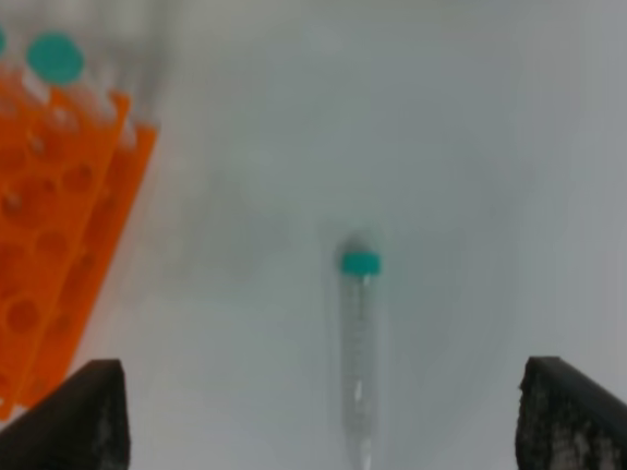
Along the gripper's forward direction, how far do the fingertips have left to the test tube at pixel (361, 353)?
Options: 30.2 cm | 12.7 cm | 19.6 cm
19.6 cm
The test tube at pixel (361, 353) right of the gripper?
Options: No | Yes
Yes
